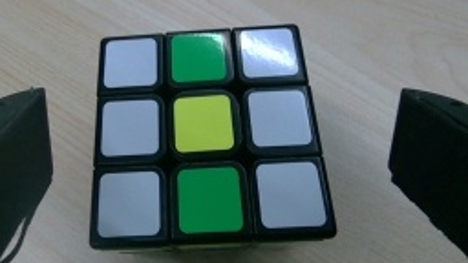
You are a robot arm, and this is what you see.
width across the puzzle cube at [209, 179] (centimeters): 5
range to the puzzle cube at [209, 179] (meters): 0.09
